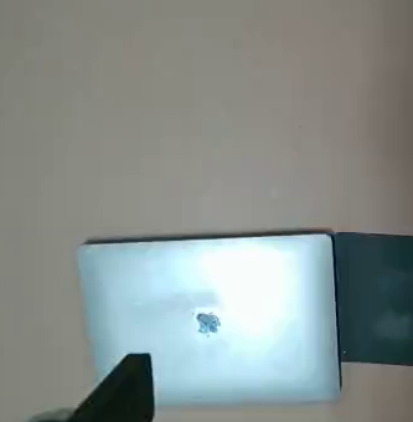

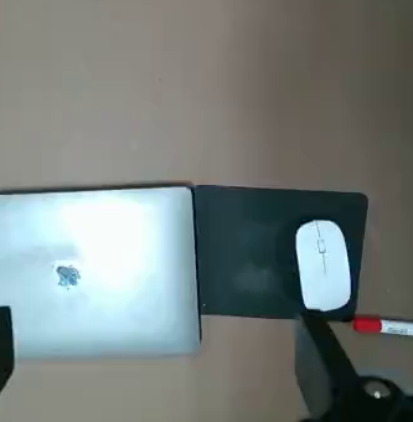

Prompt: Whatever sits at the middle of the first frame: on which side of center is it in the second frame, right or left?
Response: left

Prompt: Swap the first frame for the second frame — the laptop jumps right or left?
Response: left

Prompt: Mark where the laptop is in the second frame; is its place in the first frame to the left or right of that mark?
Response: right

